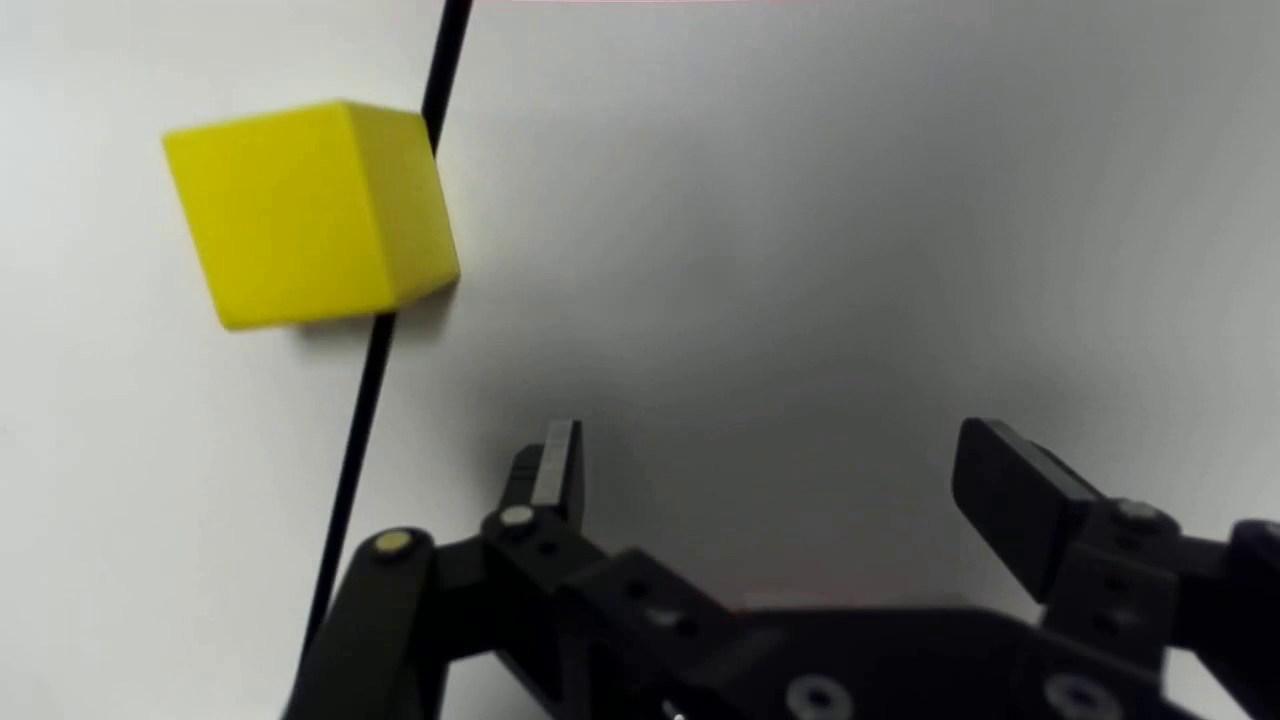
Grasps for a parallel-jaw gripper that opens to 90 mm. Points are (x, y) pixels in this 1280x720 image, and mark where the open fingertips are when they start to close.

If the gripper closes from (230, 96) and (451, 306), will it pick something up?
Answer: Yes

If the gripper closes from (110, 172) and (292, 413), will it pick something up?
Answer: No

